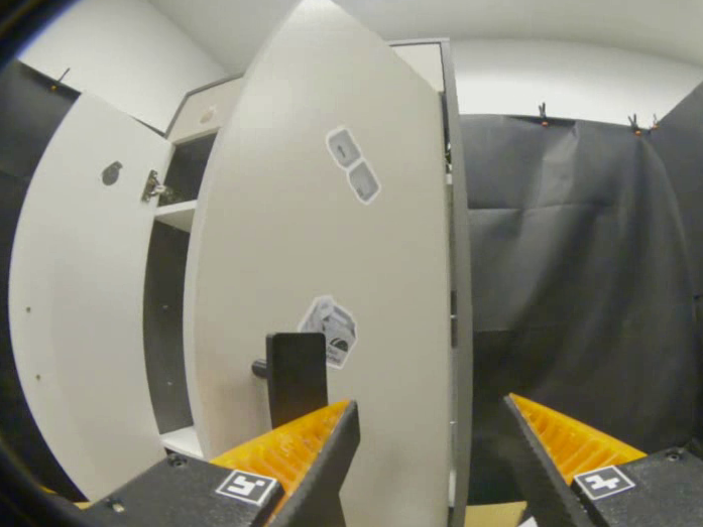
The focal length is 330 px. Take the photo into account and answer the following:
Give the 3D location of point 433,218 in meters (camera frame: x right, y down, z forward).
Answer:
(0.083, -0.054, 0.322)

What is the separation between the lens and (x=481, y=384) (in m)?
0.77

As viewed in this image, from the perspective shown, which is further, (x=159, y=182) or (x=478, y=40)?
(x=478, y=40)

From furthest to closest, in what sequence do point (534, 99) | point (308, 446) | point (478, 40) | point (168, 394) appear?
point (478, 40) > point (534, 99) > point (168, 394) > point (308, 446)

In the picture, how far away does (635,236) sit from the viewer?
2.223ft

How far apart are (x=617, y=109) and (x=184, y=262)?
1480 mm

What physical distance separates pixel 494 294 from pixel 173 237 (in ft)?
2.57

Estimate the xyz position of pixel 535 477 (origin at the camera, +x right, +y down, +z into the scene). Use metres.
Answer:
(0.058, 0.085, 0.074)

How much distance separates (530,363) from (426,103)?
773 mm

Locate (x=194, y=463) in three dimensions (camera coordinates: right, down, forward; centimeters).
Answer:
(-5.5, 6.9, 7.5)

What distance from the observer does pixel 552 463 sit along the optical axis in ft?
0.23

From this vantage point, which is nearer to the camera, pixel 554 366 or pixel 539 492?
pixel 539 492

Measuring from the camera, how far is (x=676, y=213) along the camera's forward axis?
593mm

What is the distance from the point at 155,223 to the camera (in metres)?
0.50

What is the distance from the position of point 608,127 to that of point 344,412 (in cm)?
125.8

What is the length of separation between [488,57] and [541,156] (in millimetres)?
827

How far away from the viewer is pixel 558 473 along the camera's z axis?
0.208 ft

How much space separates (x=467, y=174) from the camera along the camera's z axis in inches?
34.96

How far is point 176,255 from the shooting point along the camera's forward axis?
55.2 cm

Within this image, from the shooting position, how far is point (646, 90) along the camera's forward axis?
0.82m

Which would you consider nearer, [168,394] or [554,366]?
[168,394]

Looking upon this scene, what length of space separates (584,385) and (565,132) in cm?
93.8

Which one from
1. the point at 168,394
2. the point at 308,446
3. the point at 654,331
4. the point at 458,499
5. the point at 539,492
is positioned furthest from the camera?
the point at 654,331
